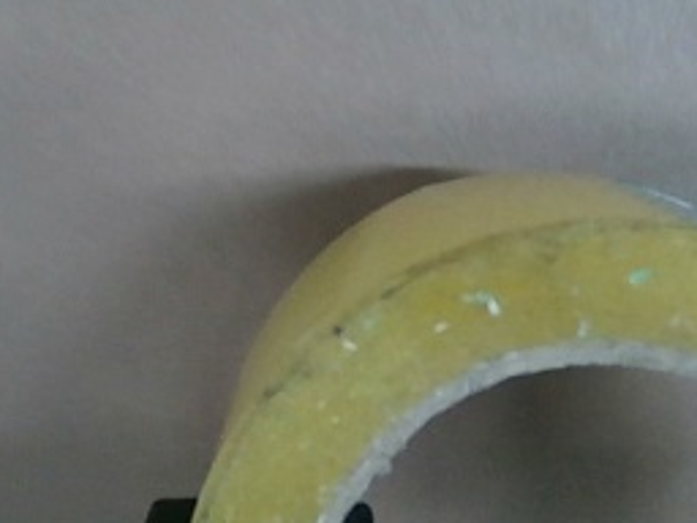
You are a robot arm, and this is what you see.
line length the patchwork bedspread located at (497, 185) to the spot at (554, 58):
Not in view.
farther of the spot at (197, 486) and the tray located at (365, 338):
No tray visible.
